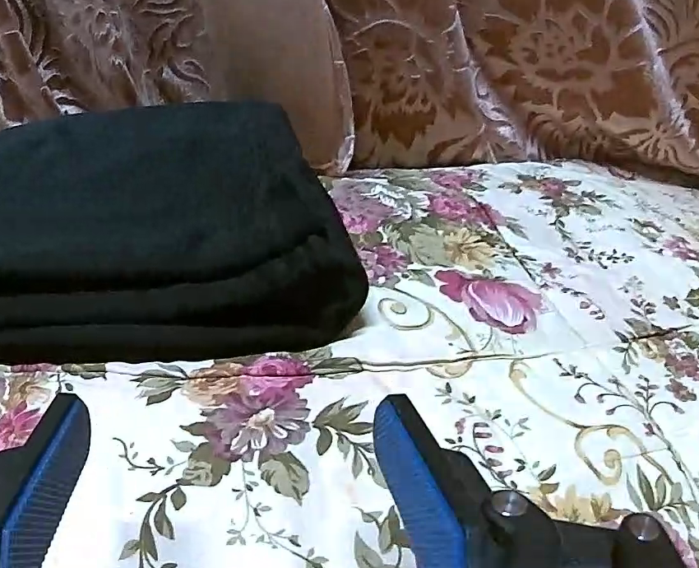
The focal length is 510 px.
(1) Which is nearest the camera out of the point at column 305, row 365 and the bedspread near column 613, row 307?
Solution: That would be the point at column 305, row 365.
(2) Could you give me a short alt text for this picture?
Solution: A robot gripper reaches toward a folded black cloth on a flower-patterned cover.
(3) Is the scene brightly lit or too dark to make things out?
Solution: Brightly lit
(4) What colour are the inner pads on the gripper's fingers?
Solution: Blue
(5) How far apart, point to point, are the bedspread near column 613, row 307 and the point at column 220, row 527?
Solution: Approximately 10.5 in.
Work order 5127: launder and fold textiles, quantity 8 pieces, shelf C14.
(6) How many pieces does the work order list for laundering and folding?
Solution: The work order lists 8 pieces.
